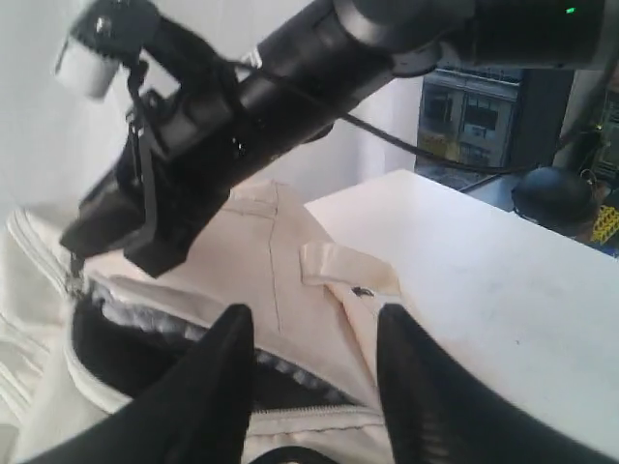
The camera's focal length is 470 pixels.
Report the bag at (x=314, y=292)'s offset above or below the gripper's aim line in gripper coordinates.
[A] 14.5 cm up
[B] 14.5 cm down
B
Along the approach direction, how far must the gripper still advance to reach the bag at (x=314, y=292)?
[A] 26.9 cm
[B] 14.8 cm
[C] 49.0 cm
A
